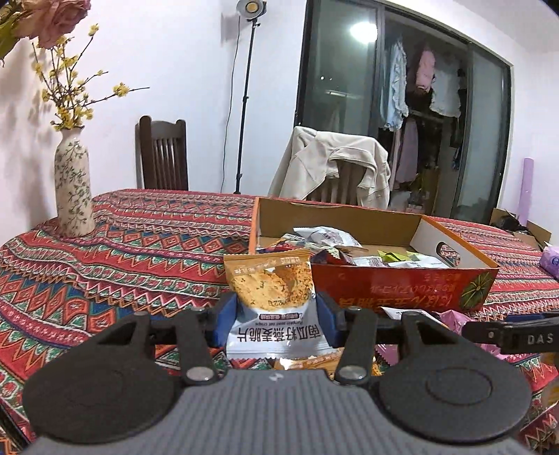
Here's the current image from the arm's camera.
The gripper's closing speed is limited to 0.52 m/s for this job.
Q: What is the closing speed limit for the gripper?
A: The closing speed limit is 0.52 m/s.
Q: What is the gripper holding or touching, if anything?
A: An orange-and-white plastic packet.
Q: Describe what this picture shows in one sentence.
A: A black gripper is at a table with a red patterned cloth, where there is an open box of packets, with a vase of flowers, a draped chair and a wardrobe with hanging clothes behind.
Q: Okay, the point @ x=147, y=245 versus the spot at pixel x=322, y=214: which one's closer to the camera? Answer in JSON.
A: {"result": "point @ x=147, y=245"}
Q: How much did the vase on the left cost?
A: I can't tell the vase's price from a photo.
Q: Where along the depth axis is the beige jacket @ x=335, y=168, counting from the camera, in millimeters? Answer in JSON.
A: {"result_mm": 1235}
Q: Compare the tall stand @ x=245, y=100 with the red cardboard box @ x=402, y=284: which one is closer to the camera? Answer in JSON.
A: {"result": "red cardboard box"}
